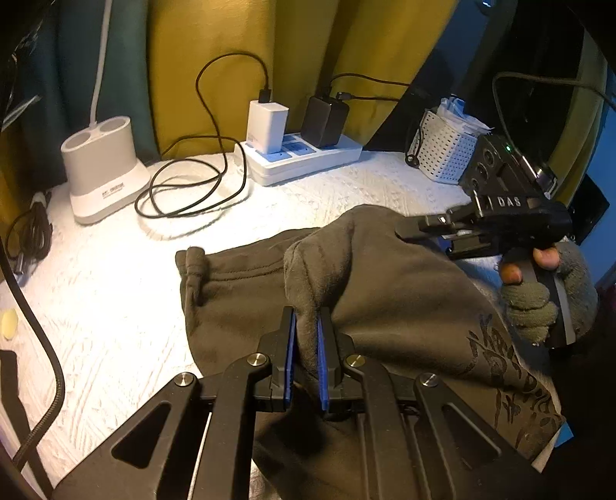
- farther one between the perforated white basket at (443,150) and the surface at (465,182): The surface at (465,182).
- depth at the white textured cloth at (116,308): 13.0 centimetres.
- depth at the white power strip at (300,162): 26.9 centimetres.
